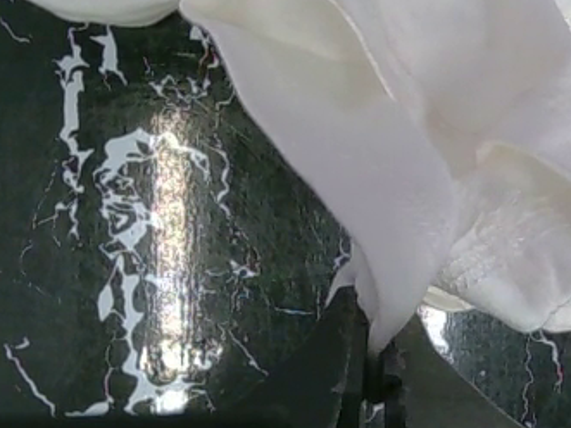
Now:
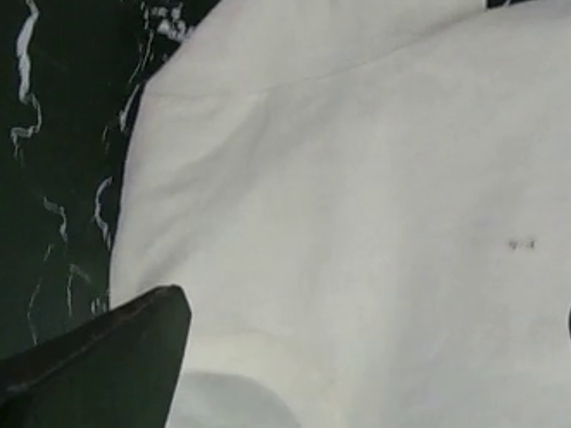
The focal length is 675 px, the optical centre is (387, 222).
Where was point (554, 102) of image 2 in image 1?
out of view
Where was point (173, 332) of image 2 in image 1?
on the gripper
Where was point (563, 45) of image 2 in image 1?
out of view
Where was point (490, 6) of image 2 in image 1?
out of view
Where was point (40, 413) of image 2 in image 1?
on the gripper
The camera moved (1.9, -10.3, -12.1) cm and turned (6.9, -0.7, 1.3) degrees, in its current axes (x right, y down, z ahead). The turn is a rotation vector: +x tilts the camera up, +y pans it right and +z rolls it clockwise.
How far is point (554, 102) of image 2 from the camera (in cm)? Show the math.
Match in image 1: out of view, so can't triangulate
Depth ≈ 42.1 cm
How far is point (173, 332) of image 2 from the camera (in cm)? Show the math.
Match in image 1: it moves with the camera, so can't triangulate
Depth ≈ 14.1 cm
